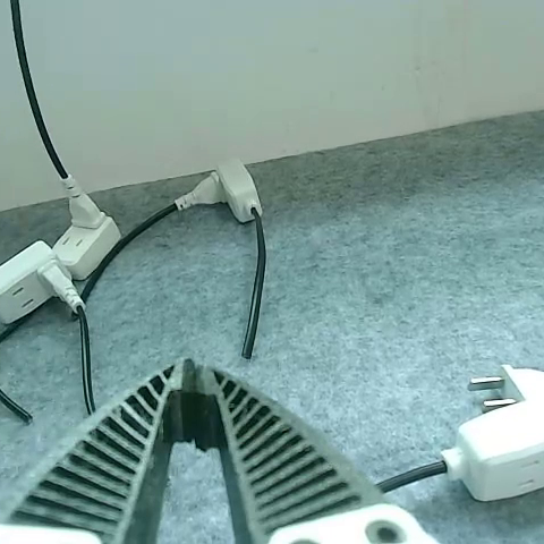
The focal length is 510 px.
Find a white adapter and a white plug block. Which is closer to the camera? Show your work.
White adapter: at (32, 277), depth ~ 30.6 cm
White plug block: at (520, 448), depth ~ 18.3 cm
Depths: 18.3 < 30.6
Closer: white plug block
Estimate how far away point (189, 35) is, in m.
0.38
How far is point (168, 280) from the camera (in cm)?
33.3
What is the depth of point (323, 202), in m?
0.38
